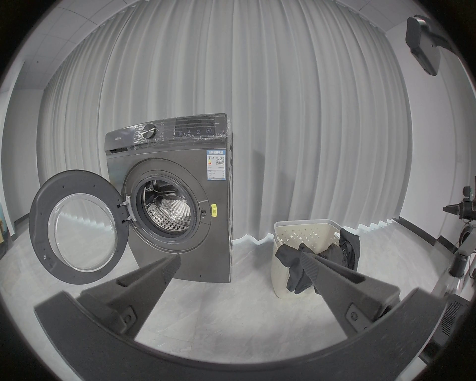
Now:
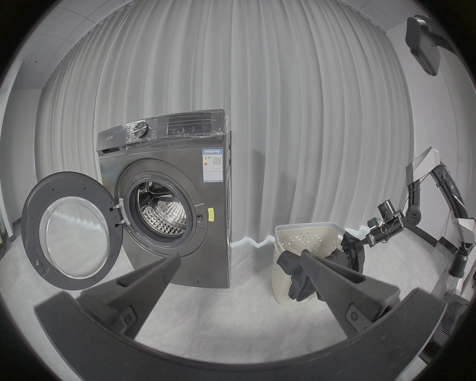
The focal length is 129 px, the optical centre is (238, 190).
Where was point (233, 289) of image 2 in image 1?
[234, 284]
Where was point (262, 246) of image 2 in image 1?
[262, 243]
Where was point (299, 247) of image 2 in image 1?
[297, 242]
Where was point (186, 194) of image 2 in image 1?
[191, 191]
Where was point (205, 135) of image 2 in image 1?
[210, 137]
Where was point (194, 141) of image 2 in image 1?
[199, 142]
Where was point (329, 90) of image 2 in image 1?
[327, 93]
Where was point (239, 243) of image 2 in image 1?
[240, 240]
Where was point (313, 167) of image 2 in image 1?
[311, 167]
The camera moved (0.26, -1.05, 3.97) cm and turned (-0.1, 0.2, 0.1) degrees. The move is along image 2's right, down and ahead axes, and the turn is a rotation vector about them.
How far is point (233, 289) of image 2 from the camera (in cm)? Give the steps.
In image 1: (234, 284)
Lens distortion: too large to triangulate
Depth ≈ 61.7 cm
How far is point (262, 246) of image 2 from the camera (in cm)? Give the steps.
In image 1: (262, 243)
Lens distortion: small
Without the rotation = (262, 243) rotated by (0.1, -0.2, -0.1) degrees = (262, 243)
Parallax in y = 243 - 246 = -3 px, too small to triangulate
Depth ≈ 99.9 cm
